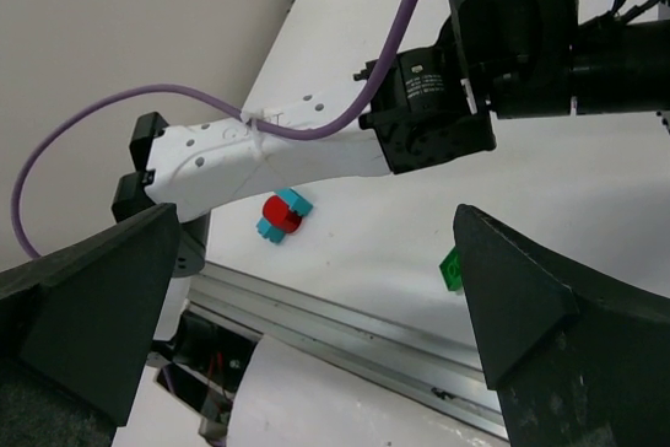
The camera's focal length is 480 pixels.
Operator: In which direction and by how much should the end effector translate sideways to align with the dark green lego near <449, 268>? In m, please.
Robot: right by 0.128m
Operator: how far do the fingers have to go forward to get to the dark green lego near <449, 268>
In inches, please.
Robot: about 6.1in
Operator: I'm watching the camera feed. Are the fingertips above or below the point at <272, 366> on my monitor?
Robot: above
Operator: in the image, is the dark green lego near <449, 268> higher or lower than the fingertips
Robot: lower
